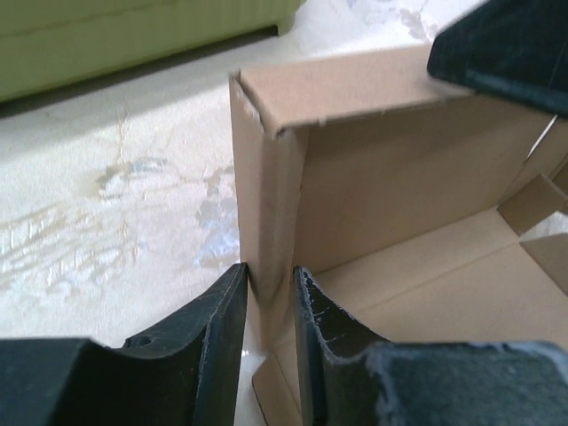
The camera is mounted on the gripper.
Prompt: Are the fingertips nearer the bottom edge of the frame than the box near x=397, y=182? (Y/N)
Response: Y.

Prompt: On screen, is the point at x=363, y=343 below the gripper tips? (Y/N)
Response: Y.

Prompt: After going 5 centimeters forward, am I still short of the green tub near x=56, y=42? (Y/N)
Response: Y.

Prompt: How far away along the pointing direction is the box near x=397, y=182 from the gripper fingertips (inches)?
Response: 1.6

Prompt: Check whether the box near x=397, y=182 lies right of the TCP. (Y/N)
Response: Y.

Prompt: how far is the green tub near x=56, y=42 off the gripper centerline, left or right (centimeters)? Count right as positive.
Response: -12.9

